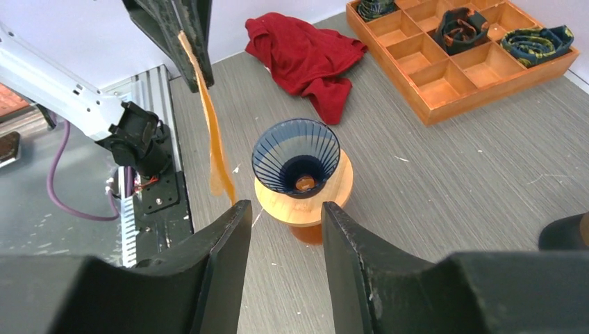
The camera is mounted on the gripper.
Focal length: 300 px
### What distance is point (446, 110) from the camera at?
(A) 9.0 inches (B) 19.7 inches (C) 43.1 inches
(B) 19.7 inches

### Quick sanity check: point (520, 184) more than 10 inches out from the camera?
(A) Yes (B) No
(A) Yes

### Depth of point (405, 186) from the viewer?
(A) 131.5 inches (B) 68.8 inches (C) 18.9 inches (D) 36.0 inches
(C) 18.9 inches

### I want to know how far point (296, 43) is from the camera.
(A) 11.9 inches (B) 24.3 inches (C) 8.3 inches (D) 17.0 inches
(B) 24.3 inches

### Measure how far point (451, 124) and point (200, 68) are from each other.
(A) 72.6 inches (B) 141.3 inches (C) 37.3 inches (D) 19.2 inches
(D) 19.2 inches

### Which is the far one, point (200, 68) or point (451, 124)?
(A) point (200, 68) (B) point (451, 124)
(B) point (451, 124)

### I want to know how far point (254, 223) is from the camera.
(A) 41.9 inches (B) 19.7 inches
(B) 19.7 inches

